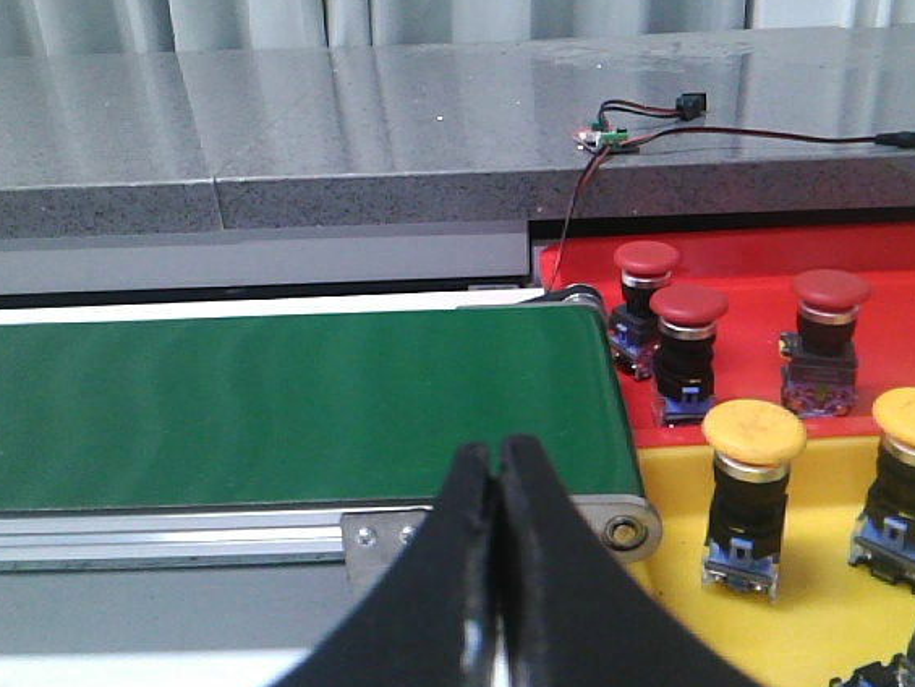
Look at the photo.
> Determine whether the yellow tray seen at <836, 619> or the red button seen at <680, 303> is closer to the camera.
the yellow tray
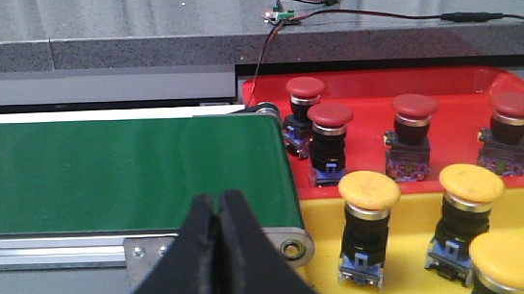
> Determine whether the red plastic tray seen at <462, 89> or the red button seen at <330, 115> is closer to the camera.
the red button
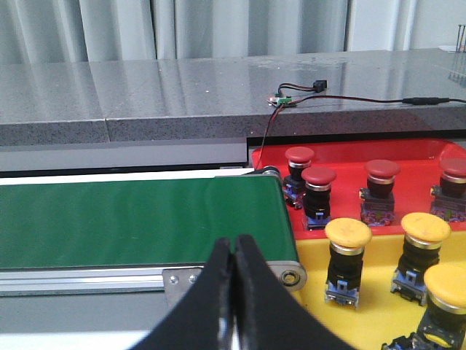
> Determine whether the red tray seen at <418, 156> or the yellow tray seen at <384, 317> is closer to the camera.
the yellow tray
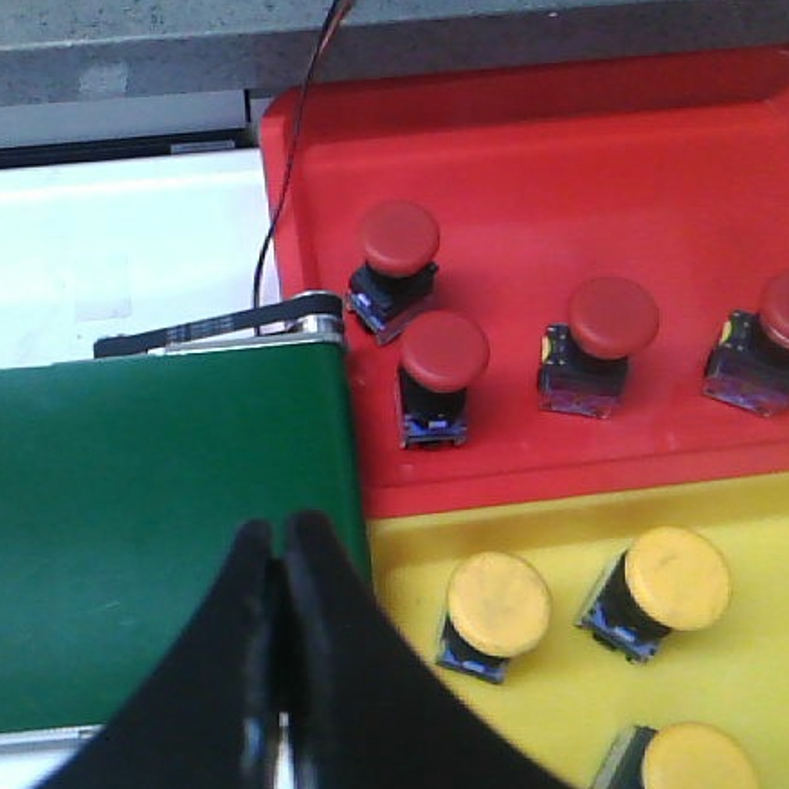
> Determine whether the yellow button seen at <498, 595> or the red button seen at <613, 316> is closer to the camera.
the yellow button
